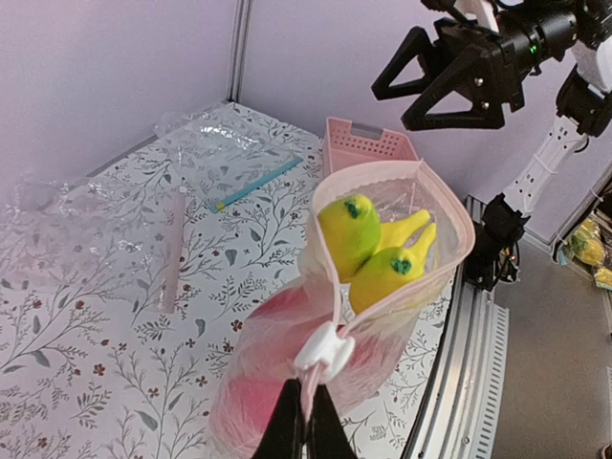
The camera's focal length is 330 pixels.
Under 400 mm from the camera, pixel <231, 220>? Answer yes or no. No
How much further away from here is pixel <282, 102> than pixel <246, 207>? Give it in millimetres. No need to be exact. Answer in a sentence. Depth difference is 296 mm.
closest to cam between pixel <160, 95> and pixel <120, 224>? Tell me briefly. Closer: pixel <120, 224>
distance pixel <160, 95> and pixel <476, 386>
Give it in millimetres. No need to be exact. Tell me briefly. approx 853 mm
Could you tell me how far apart pixel <246, 207> and pixel <254, 280> really are? Give it in millimetres. No need to be exact. Tell me briefly. About 162 mm.
Depth estimate for pixel <476, 386>, please. Give it in millimetres. No need to be exact. Tell me briefly. Roughly 412 mm from the viewpoint.
Give me the depth of pixel <254, 280>. Give it in millimetres. No need to be exact. Tell me briefly. Depth: 482 mm.
Distance, pixel <282, 102> to pixel <231, 220>? Give it in millimetres. No need to be exact. Answer in a sentence. That's roughly 477 mm.
